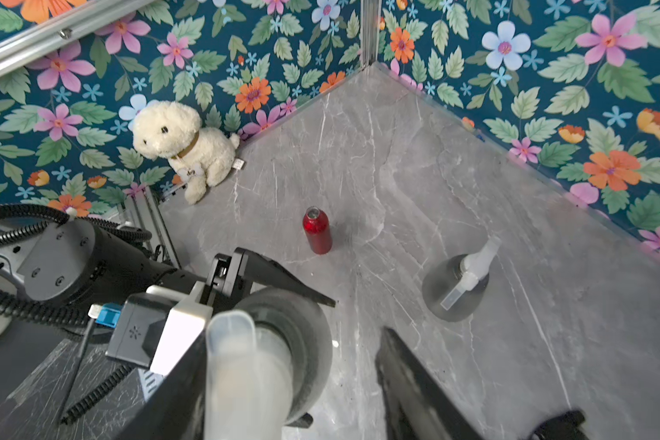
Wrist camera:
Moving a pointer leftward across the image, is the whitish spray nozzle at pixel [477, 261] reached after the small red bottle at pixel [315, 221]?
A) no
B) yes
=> A) no
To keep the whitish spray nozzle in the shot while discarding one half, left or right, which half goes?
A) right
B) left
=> B) left
